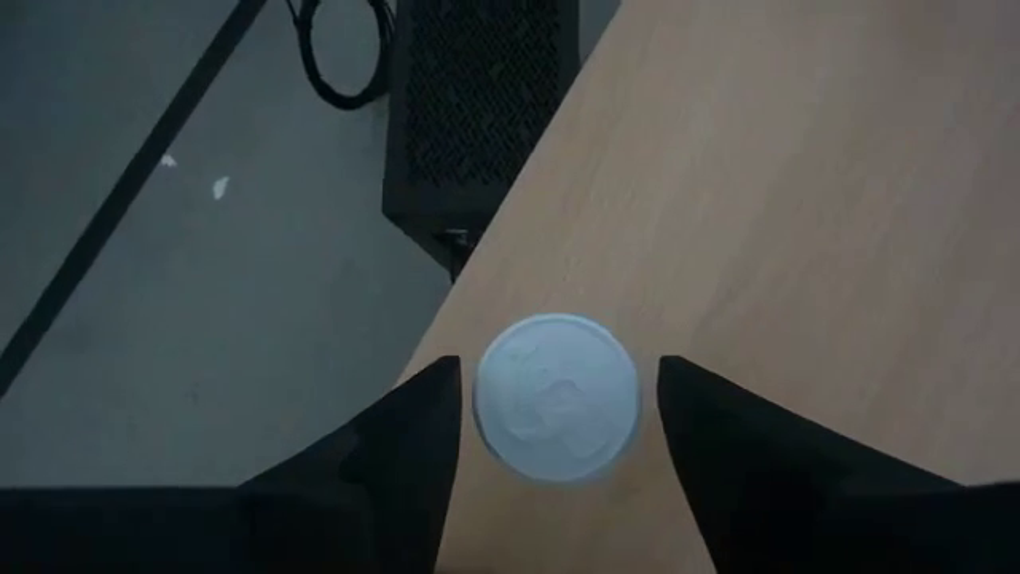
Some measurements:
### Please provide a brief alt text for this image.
A pale round object sits on a wooden surface between two dark gripper fingers, with a grey floor visible below.

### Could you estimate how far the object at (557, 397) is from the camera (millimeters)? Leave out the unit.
100

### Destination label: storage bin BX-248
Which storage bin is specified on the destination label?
BX-248

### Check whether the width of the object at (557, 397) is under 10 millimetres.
No.

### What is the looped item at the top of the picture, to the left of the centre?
A black cable

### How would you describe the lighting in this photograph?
The lighting is dim, with a cool cast over much of the scene.

